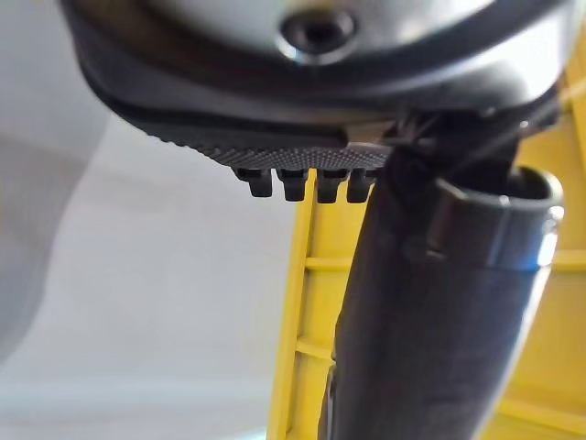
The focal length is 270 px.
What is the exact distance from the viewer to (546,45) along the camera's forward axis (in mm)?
36

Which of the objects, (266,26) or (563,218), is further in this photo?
(563,218)

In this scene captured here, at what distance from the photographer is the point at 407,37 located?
3.6cm

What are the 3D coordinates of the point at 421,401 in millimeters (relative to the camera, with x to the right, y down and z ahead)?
(24, 33, 56)

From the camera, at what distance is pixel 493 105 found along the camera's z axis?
4.3 cm

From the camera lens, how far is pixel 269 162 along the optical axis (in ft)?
0.23

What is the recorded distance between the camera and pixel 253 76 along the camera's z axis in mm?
39

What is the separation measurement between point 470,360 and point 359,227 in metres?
0.09

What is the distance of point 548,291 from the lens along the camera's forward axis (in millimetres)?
134

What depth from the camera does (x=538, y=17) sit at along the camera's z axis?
1.35 inches

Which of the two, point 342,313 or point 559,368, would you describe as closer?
point 342,313

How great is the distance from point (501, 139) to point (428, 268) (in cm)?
2.4

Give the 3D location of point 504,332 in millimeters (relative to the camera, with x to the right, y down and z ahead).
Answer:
(37, 18, 51)

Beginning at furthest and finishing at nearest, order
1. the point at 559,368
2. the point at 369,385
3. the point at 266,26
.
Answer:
the point at 559,368, the point at 369,385, the point at 266,26

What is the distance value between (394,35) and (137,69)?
0.04 meters

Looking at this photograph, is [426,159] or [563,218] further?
[563,218]

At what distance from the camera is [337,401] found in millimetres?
70

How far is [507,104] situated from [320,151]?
31 mm

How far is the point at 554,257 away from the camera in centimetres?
13.4

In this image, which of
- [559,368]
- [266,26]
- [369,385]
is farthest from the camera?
[559,368]

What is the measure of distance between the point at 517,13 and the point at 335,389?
0.265 ft

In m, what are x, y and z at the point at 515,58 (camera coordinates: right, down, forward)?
(0.030, -0.025, 0.039)
